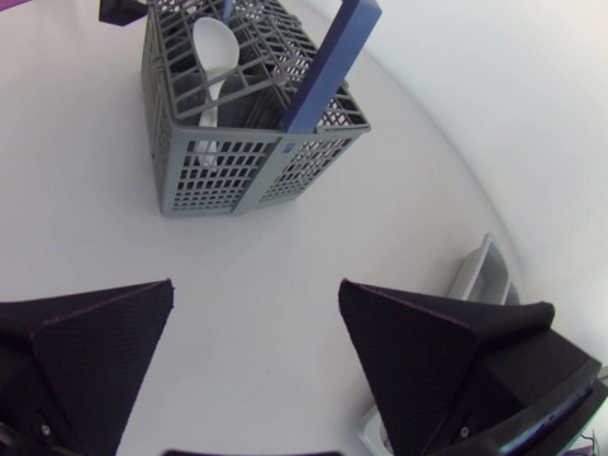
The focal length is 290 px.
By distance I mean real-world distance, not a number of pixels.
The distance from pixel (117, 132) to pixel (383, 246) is 32.0 centimeters.
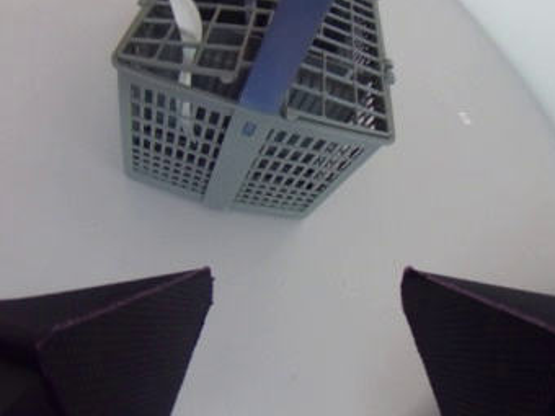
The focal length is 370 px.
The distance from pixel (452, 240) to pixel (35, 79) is 41.2 centimeters.
